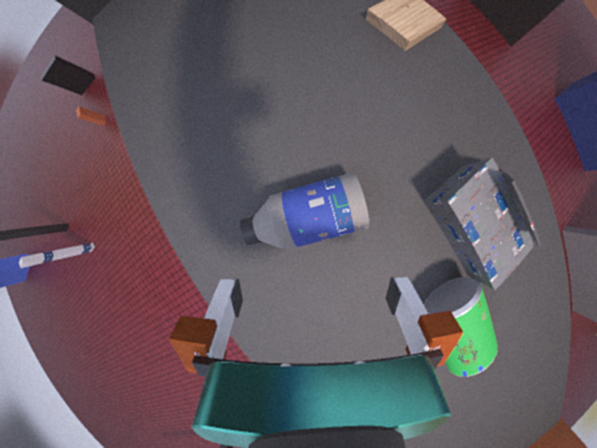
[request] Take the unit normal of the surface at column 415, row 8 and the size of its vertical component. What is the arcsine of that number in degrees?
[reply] 90
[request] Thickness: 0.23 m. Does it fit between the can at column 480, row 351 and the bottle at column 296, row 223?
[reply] no
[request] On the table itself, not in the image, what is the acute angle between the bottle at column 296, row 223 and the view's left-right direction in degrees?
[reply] 16
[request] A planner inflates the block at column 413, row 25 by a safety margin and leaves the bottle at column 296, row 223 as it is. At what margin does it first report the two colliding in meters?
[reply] 0.19
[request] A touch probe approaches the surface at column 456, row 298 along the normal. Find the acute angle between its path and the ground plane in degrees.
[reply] 0
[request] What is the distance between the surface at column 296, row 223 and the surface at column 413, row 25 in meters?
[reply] 0.30
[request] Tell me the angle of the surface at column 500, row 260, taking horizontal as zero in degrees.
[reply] 0
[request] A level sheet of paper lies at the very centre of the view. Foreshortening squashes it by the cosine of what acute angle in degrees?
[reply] 8
